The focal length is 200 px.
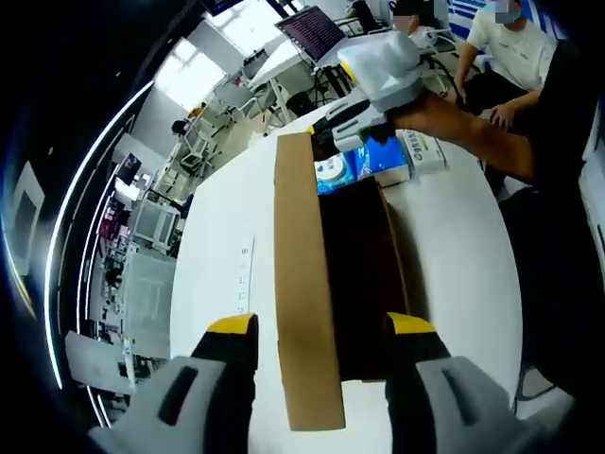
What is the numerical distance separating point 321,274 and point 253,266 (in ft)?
1.310

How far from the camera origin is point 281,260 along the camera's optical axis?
14.7cm

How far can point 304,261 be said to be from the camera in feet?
0.476

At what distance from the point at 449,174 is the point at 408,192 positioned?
0.312 feet

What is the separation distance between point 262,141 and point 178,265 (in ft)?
2.326

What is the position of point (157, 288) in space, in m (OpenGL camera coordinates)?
(-0.819, -0.301, -0.754)

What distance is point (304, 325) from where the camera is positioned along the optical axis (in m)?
0.121

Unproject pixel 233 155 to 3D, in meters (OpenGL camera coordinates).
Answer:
(-1.438, 1.276, -3.069)

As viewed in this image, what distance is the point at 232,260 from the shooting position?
21.95 inches

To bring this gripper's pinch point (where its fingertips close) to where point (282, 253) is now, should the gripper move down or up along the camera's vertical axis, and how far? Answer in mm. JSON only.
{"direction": "up", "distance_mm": 33}

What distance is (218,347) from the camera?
2.78 inches

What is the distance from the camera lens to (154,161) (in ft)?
13.327

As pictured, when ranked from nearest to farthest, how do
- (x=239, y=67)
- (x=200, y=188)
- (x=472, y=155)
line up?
(x=472, y=155) < (x=200, y=188) < (x=239, y=67)

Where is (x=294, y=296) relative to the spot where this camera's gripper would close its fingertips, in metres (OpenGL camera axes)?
(-0.013, 0.004, -0.008)

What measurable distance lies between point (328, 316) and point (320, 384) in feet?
0.159

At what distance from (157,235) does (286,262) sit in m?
2.655

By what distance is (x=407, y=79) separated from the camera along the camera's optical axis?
0.133 meters

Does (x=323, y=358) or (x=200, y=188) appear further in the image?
(x=200, y=188)

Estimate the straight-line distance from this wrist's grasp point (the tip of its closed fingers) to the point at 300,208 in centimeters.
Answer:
8.1

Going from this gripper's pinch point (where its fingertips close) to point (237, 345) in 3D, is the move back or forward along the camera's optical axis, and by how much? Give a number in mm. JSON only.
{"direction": "back", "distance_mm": 50}

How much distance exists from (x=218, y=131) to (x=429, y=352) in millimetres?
5348

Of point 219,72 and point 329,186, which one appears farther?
point 219,72

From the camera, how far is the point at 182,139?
2696 mm

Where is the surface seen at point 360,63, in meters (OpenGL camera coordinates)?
(0.041, 0.153, -0.134)

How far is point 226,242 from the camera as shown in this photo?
60.8 cm

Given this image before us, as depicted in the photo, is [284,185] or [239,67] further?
[239,67]

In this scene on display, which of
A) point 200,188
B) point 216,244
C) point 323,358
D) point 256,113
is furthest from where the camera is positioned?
point 256,113
